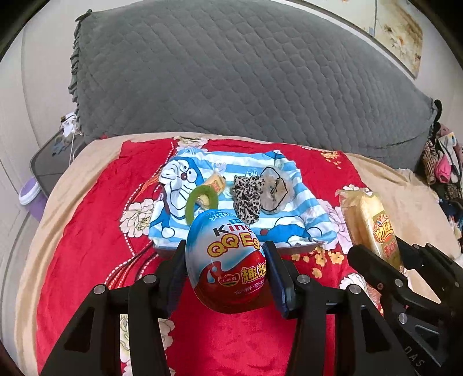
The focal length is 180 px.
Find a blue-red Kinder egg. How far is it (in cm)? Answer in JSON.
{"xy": [227, 260], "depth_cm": 8.9}
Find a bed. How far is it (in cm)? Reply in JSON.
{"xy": [87, 231], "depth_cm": 28.5}
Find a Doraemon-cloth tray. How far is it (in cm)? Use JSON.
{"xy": [289, 228], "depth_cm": 34.9}
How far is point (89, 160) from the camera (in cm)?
45.0
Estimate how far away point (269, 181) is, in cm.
39.1
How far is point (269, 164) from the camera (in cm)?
44.2
